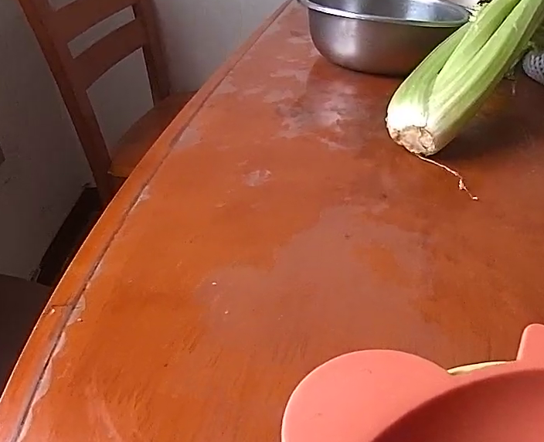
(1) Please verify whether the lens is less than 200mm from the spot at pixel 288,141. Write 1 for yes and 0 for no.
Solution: 0
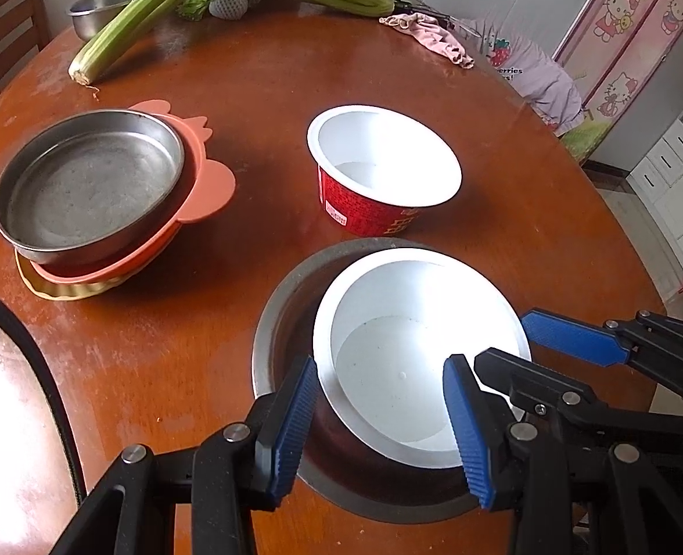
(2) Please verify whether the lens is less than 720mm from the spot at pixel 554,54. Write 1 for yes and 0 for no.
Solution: 0
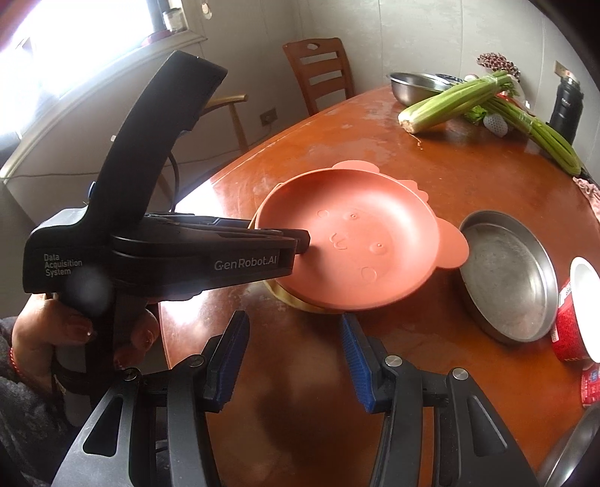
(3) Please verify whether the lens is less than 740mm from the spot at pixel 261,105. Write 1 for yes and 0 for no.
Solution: 0
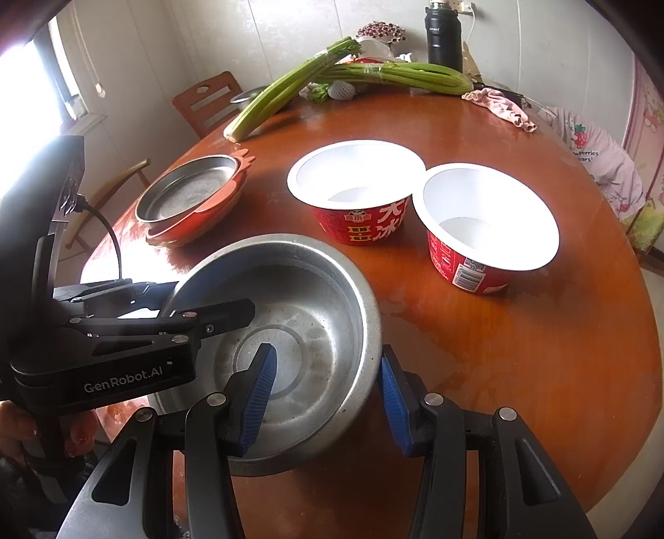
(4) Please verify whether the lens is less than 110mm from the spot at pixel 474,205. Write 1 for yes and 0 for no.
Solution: 0
